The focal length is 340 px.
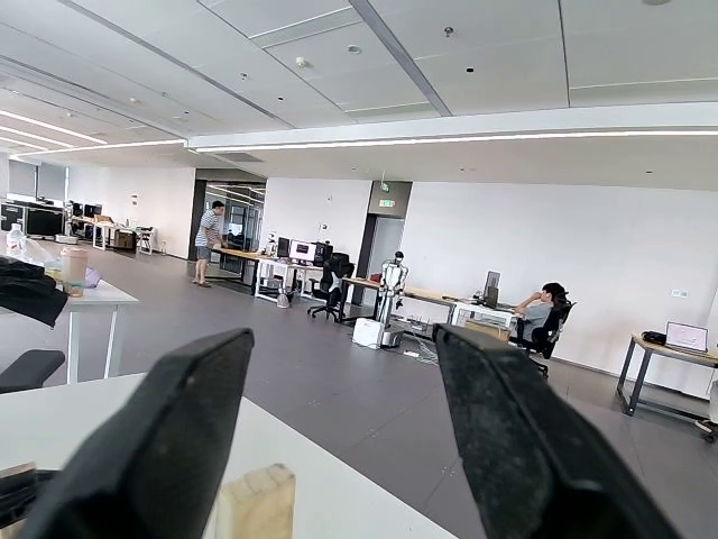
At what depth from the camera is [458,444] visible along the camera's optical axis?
83 millimetres

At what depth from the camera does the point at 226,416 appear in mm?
81

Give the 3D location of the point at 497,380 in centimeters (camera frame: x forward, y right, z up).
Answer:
(6.8, 2.9, -1.6)

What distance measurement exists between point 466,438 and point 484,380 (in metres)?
0.016

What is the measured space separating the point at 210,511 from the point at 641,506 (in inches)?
3.15

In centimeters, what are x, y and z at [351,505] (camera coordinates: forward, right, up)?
(45.8, -0.2, -27.8)

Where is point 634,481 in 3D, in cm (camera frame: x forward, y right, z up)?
(5.3, 4.4, -2.9)

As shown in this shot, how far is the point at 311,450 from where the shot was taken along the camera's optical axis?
0.559 meters

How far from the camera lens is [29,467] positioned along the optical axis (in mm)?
301

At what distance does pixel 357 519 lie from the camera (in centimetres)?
43.8

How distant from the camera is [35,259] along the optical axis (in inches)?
45.78

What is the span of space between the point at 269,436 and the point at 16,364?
728 mm

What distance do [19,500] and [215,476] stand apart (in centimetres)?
33.7

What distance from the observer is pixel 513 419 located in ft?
0.207

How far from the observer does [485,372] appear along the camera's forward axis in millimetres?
71

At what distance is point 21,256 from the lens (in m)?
1.163
